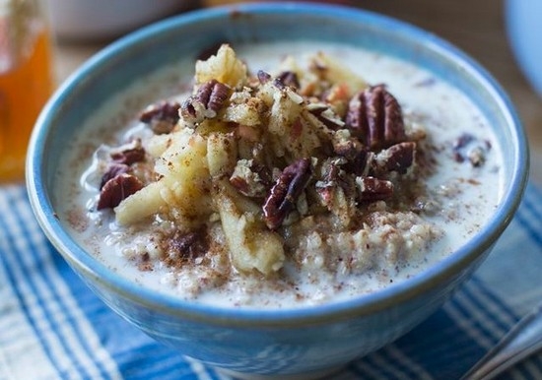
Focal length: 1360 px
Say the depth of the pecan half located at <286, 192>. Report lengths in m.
Approximately 0.379 metres.

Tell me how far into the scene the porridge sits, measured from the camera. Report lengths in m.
Approximately 0.382 metres.

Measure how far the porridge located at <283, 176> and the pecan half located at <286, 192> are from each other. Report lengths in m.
Approximately 0.006 metres.

